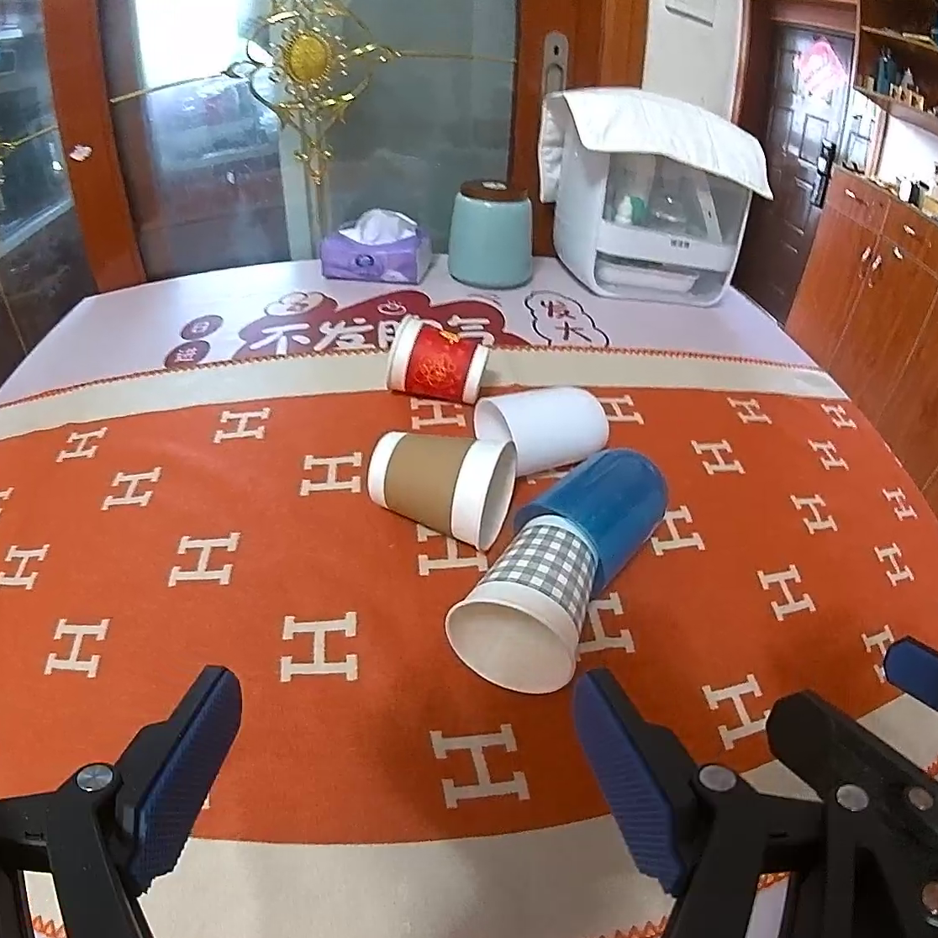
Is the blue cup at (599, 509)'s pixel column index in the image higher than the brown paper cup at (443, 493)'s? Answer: Yes.
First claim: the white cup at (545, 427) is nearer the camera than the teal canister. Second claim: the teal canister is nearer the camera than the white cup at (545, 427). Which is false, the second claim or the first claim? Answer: The second claim.
